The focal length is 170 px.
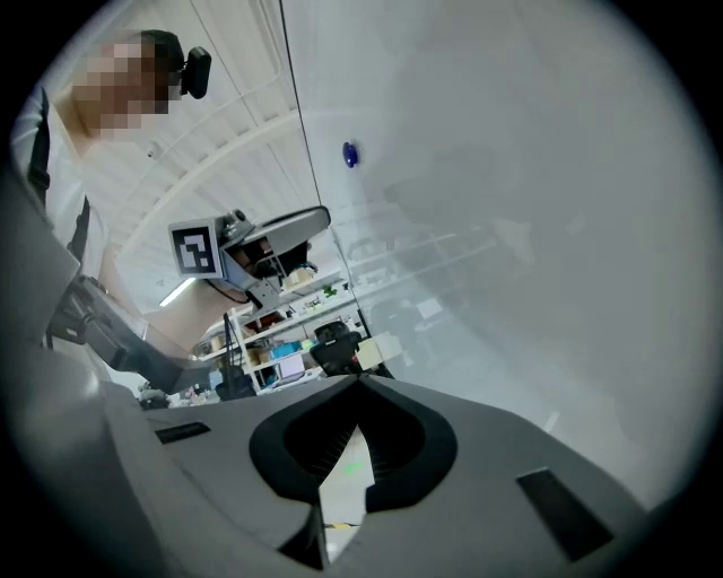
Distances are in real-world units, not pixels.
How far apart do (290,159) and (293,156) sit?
0.058 meters

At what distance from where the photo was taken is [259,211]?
244.0 cm

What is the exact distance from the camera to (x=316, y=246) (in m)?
3.807

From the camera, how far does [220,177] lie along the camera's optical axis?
5.159 ft

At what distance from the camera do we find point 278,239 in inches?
7.29

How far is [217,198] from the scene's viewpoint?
1.811 metres

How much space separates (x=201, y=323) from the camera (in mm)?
189

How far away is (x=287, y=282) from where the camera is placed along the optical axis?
9.134 feet

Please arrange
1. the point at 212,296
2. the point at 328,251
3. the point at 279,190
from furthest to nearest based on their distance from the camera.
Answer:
1. the point at 328,251
2. the point at 279,190
3. the point at 212,296

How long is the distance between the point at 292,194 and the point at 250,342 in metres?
2.740

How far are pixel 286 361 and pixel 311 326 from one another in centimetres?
229.1

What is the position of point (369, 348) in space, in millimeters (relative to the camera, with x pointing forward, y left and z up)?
(840, -62, -329)

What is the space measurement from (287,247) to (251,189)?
8.540ft

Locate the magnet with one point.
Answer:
[350, 155]

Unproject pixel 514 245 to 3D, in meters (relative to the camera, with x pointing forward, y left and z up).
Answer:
(0.071, -0.084, 0.021)

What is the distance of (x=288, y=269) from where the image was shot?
25.8cm

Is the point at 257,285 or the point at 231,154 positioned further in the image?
the point at 231,154

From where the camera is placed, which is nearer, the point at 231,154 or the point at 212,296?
the point at 212,296
